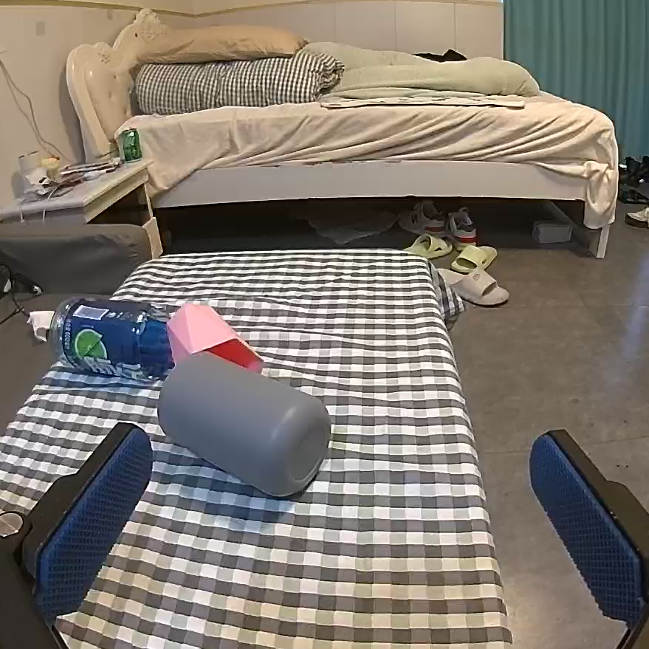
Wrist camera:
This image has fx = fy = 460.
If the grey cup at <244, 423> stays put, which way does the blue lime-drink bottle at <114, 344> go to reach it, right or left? right
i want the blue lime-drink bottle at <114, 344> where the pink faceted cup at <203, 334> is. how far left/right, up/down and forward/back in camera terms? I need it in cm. right: 8.7 centimetres; up: 1.1 centimetres; back: 1.2 centimetres
